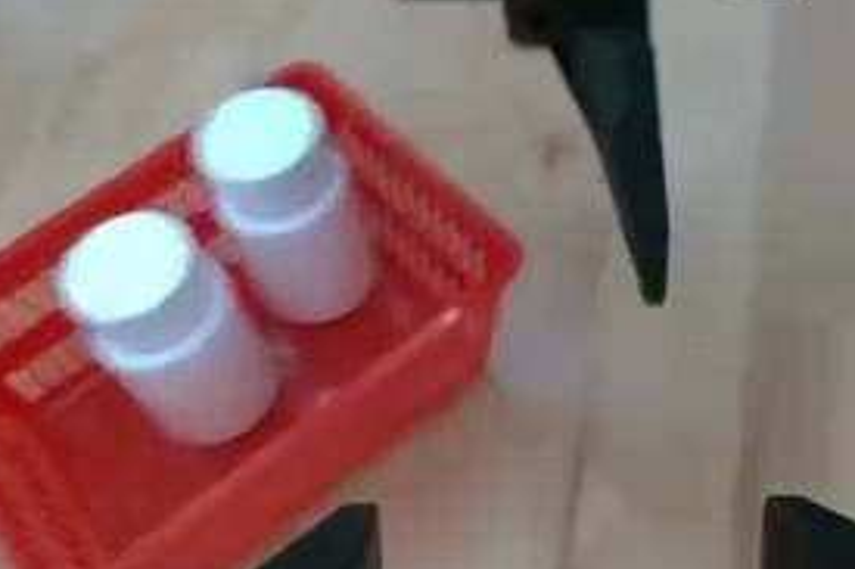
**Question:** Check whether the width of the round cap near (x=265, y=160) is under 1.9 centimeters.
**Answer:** No

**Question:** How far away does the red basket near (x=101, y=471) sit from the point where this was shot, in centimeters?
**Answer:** 31.4 centimeters.

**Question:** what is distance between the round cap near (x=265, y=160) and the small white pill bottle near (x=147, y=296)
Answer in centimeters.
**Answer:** That's roughly 5.1 centimeters.

